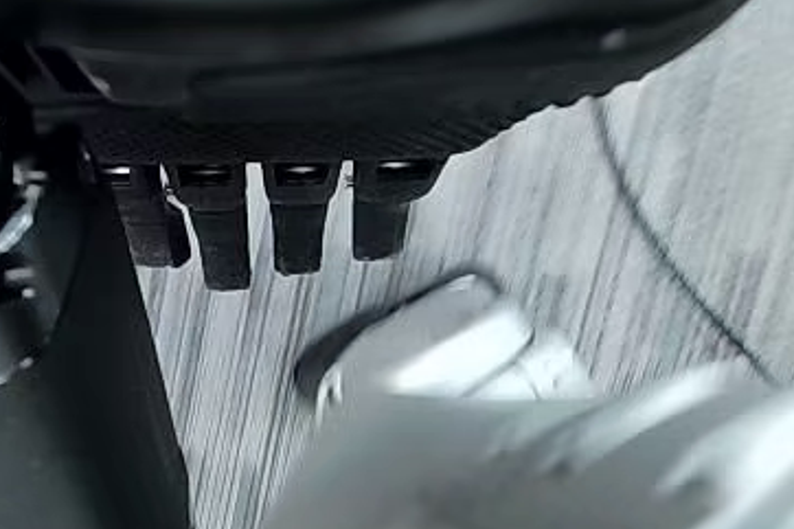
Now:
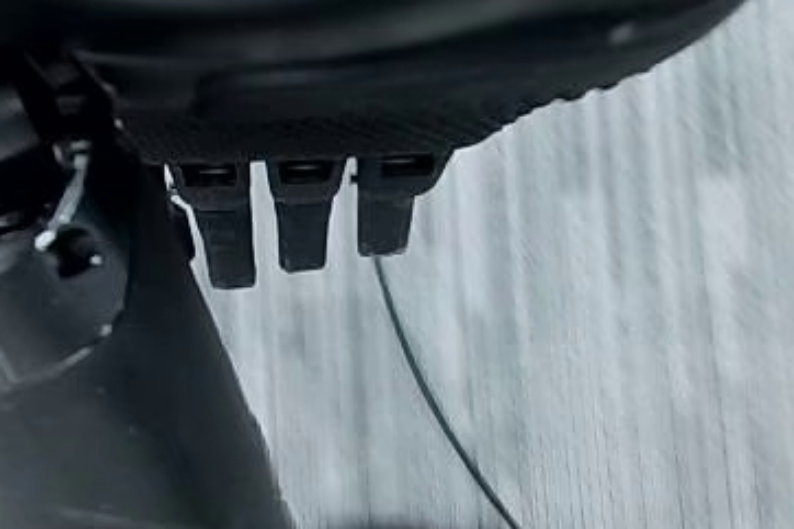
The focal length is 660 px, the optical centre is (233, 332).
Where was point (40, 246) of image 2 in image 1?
moved
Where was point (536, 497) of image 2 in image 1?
[667, 194]
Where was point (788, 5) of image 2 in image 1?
out of view
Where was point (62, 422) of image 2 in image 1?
on the gripper
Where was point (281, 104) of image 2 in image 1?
on the gripper
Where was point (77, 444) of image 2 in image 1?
on the gripper
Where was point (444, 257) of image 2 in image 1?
out of view
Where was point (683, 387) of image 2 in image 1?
out of view
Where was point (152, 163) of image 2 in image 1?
on the gripper
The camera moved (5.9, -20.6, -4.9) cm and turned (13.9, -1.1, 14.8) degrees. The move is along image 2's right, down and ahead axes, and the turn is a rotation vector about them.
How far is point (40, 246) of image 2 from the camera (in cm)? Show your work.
Same point in image 1: it moved, so can't triangulate
Depth ≈ 6.7 cm
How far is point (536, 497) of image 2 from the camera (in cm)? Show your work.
Same point in image 1: (667, 194)
Lens distortion: small
Corrected for the turn = (667, 194) rotated by (-13.9, 1.1, -14.8) degrees = (639, 249)
Shift in y = 249 − 497 = -248 px
Pixels from centre = 249 − 332 = -83 px
Depth = (focal length × move down − pixels from centre × move ahead) / shift = (660 × (-20.6) − (-83) × (-4.9)) / (-248) = (-13596 − 406.7) / (-248) = -14002.7 / (-248) = 56.5 cm
